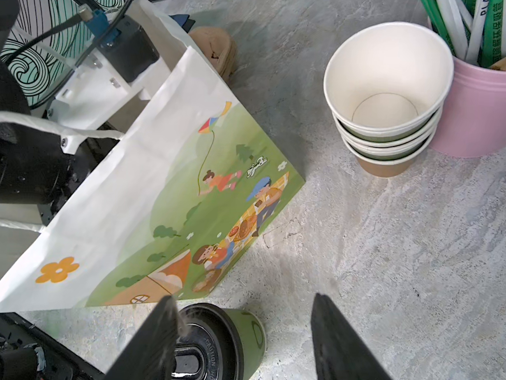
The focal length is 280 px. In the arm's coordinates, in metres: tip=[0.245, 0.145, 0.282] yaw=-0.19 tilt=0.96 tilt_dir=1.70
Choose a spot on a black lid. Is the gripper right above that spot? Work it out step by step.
Black lid: pixel (207, 371)
Spot straight below the gripper: (336, 294)
Gap right in the picture ≈ -0.102 m
Gap up in the picture ≈ -0.055 m
Picture right, in the arm's axes = (cos(yaw), sin(yaw)) = (cos(-0.19), sin(-0.19)) = (0.982, -0.189)
Picture up, in the arm's axes = (-sin(yaw), cos(yaw)) = (0.189, 0.982)
Move = gap right · picture right + gap up · picture up = -0.102 · (0.982, -0.189) + (-0.055) · (0.189, 0.982) = (-0.111, -0.035) m
New position = tip + move = (0.245, 0.145) + (-0.111, -0.035) = (0.134, 0.110) m
Length of the move = √((-0.111)² + (-0.035)²) = 0.116 m
Lined up (within 0.02 m)? 0.116 ≥ 0.02, so no
